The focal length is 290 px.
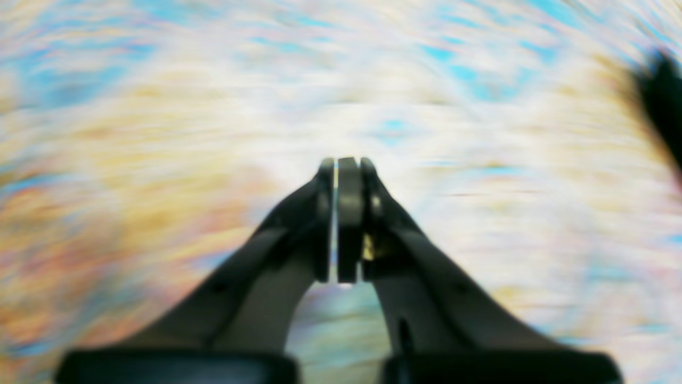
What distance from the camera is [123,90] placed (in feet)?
0.541

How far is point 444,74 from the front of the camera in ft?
0.562

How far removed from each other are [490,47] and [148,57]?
20.6 cm

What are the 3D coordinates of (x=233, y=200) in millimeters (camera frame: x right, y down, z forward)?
(-60, 3, 154)

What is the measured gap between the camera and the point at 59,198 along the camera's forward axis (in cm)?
15.1

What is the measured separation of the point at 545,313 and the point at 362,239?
12.1 centimetres

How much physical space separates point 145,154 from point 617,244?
0.264m

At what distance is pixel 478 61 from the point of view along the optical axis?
0.174 meters

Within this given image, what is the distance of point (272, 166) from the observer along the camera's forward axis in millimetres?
158

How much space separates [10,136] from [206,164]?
112mm

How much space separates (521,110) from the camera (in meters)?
0.169

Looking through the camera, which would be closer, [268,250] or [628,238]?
[268,250]

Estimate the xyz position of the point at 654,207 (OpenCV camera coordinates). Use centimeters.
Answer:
(17.6, 0.7, 16.2)

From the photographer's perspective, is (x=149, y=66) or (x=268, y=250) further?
(x=149, y=66)

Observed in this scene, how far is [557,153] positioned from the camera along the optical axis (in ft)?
0.540

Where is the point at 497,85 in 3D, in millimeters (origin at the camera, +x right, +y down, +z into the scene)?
(90, -65, 171)

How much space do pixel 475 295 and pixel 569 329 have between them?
0.435 feet

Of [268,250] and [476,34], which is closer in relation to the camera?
[268,250]

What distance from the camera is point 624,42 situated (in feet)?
0.586

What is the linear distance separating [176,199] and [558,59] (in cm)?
23.7

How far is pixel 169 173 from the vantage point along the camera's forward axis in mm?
156
